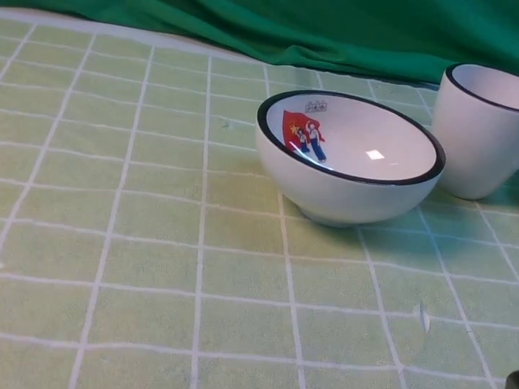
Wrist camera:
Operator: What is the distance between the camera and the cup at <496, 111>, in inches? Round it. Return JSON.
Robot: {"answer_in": 16}
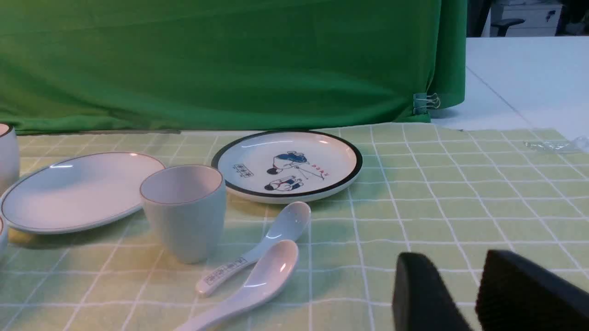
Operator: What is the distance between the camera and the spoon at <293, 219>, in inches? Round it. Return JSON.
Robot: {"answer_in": 16}
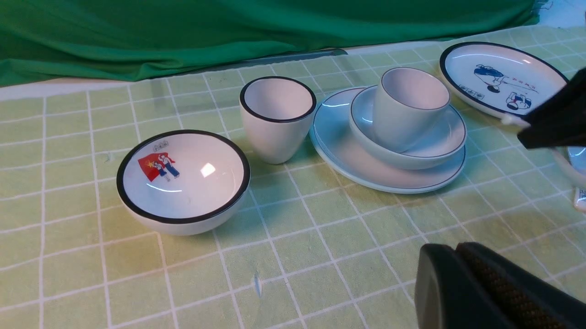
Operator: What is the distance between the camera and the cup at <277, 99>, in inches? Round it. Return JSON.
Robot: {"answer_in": 17}
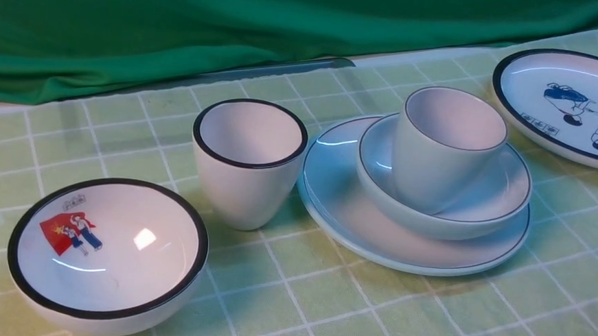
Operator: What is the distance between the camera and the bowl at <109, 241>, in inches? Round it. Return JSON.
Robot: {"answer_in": 16}
